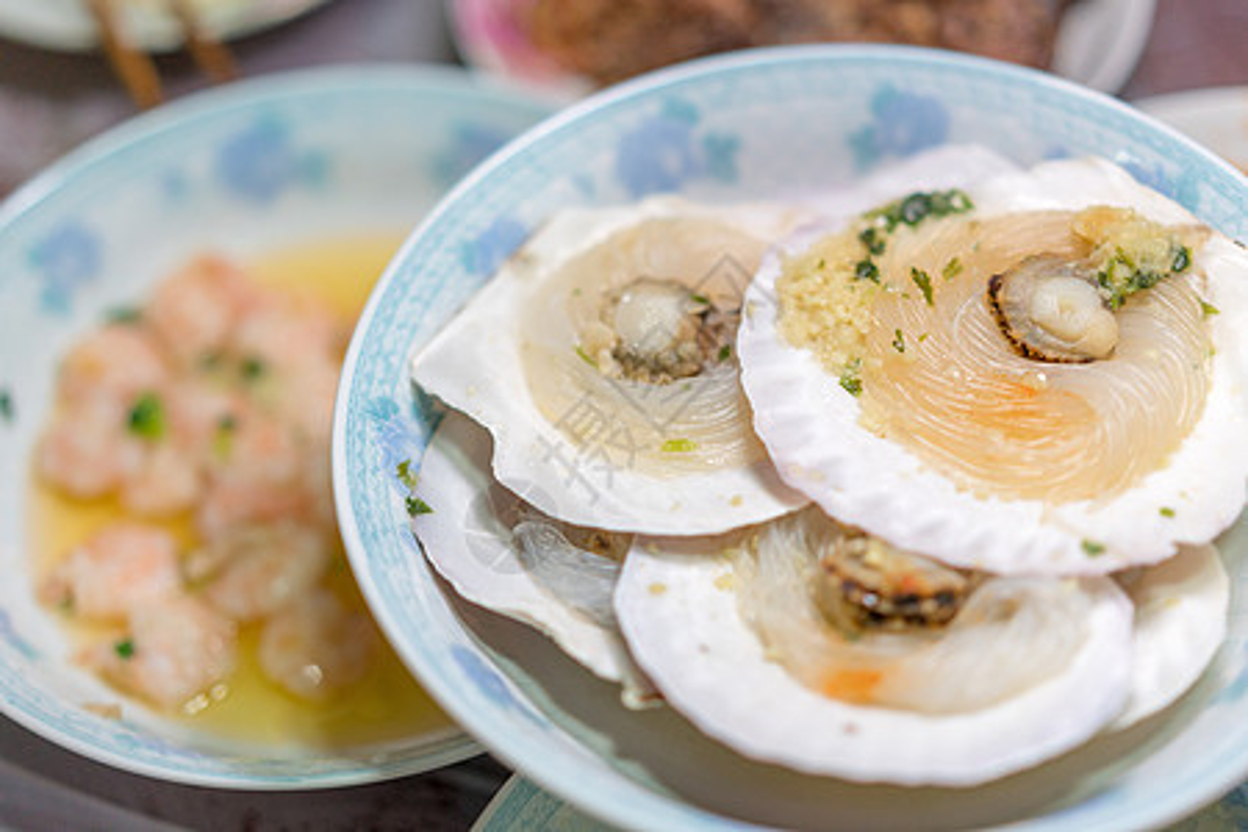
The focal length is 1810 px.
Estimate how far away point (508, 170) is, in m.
0.393
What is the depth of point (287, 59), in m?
0.583
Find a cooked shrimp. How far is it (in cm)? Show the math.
Position in the image: (167, 650)
Endpoints: (87, 666), (234, 636)
Apparent size = √((234 - 87)² + (666 - 636)²) = 150 px
Real size ≈ 3.7 cm
Depth = focal length · real size / apparent size = 1810 · 3.7 / 150 = 44.6 cm
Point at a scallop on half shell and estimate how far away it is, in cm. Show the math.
Position in the image: (872, 675)
Endpoints: (622, 619), (1127, 697)
Apparent size = √((1127 - 622)² + (697 - 619)²) = 511 px
Real size ≈ 8.8 cm
Depth = focal length · real size / apparent size = 1810 · 8.8 / 511 = 31.2 cm
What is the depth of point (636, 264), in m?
0.376
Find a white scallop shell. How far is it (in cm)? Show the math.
Position in the image: (850, 733)
Endpoints: (628, 639), (1099, 728)
Apparent size = √((1099 - 628)² + (728 - 639)²) = 479 px
Real size ≈ 8.2 cm
Depth = focal length · real size / apparent size = 1810 · 8.2 / 479 = 31.0 cm
